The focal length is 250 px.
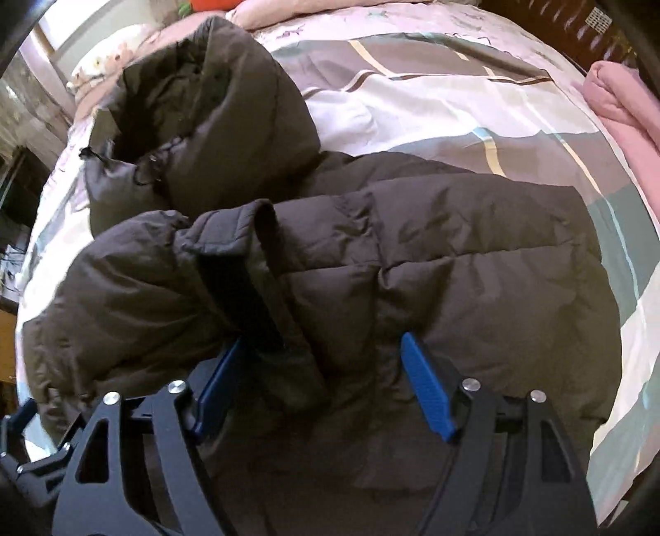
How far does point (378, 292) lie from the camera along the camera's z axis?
12.0cm

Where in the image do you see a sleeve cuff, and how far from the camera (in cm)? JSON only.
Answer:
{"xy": [256, 280], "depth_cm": 9.3}

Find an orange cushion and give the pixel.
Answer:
[215, 3]

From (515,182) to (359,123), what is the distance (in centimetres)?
17.0

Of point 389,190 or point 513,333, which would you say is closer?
point 513,333

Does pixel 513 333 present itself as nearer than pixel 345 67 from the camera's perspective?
Yes

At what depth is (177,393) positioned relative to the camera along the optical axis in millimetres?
64

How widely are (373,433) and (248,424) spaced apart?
63 millimetres

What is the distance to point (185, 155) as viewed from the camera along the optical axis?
14.5cm

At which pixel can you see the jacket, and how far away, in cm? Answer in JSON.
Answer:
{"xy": [453, 256], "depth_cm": 12.1}

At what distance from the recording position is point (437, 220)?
0.13 metres

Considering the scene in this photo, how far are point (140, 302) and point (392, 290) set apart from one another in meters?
0.12

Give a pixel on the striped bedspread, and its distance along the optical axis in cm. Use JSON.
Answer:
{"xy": [453, 95], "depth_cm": 23.0}

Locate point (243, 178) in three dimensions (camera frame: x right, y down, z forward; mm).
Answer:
(-59, -65, 165)

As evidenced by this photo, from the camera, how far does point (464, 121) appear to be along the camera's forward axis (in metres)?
0.21

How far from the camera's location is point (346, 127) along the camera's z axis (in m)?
0.23

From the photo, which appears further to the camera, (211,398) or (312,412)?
(312,412)

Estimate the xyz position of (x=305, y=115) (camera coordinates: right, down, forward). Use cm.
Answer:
(-1.8, -12.8, 18.4)

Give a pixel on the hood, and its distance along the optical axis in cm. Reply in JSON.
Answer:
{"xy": [215, 115], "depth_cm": 14.3}

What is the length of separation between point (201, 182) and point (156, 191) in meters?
0.04

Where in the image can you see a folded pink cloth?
(622, 107)

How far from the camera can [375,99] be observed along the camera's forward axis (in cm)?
23.7

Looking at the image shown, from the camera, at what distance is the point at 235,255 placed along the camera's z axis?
89 millimetres
